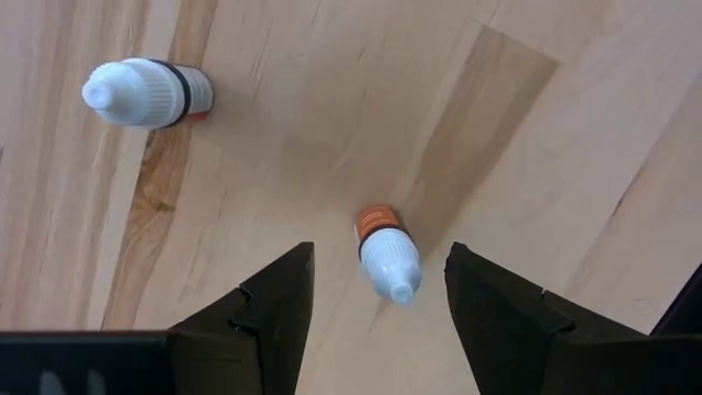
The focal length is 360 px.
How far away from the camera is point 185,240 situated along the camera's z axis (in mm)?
138

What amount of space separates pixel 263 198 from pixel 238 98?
0.122 feet

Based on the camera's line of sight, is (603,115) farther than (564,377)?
Yes

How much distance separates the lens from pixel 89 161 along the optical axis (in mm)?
127

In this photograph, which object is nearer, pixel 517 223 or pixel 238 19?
pixel 238 19

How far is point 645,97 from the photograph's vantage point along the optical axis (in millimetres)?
132

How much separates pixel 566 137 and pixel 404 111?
6.4 cm

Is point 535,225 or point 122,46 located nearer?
point 122,46

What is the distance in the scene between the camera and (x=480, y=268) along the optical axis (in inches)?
3.34

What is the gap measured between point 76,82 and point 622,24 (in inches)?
7.51

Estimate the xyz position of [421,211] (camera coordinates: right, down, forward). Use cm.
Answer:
(2.7, 0.4, 14.1)

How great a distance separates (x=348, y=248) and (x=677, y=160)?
0.136 m

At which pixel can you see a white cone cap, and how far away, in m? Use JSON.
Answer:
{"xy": [386, 252], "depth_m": 0.107}

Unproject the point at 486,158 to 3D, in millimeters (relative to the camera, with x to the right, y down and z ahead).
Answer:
(51, -16, 136)

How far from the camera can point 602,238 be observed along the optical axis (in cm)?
14.9

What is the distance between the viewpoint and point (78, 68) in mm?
118

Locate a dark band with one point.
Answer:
[185,92]

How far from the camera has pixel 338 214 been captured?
139 mm

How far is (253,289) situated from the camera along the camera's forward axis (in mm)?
73
